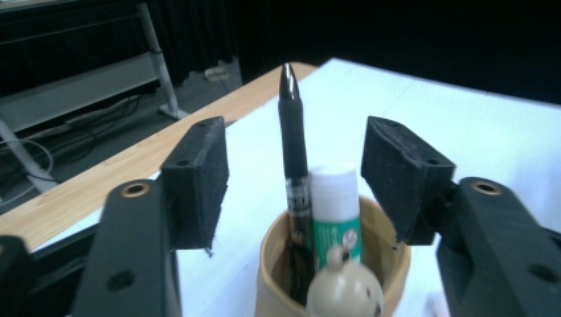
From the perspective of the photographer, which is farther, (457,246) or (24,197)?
(24,197)

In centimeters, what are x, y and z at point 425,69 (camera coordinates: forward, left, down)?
(72.5, -36.7, -22.8)

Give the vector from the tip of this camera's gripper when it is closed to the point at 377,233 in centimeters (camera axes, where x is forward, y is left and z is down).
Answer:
(5.1, -4.9, 4.6)

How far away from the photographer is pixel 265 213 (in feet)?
0.835

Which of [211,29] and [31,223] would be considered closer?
[31,223]

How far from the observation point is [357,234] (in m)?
0.146

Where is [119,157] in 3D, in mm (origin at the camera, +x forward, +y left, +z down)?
(357, 201, -1)

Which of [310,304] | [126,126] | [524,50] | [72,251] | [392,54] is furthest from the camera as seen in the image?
[126,126]

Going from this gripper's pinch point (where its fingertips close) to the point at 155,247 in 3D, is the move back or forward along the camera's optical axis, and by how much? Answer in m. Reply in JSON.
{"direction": "back", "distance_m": 0.051}

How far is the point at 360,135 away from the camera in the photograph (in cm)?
34.3

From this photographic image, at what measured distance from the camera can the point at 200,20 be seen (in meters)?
2.038

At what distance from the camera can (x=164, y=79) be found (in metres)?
1.625

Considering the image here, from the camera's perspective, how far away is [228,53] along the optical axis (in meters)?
2.355

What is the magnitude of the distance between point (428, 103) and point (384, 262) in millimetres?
310

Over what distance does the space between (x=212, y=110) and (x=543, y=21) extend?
0.614 meters

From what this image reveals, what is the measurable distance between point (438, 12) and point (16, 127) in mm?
1597

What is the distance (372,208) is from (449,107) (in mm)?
308

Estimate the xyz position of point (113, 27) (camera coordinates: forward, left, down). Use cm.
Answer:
(141.6, 83.3, -65.7)

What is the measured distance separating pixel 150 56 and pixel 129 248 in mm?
1802

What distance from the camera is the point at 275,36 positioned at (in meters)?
1.219

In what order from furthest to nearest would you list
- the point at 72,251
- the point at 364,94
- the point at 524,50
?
the point at 524,50 > the point at 364,94 > the point at 72,251

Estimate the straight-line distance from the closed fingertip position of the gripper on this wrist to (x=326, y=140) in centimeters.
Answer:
23.6

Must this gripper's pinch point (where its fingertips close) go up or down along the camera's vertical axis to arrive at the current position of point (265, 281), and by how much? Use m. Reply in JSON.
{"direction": "down", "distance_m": 0.058}

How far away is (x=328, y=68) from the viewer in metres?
0.507

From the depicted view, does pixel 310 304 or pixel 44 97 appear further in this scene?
pixel 44 97

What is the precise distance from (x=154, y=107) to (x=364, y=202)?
1996 mm

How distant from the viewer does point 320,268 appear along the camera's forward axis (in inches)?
5.86
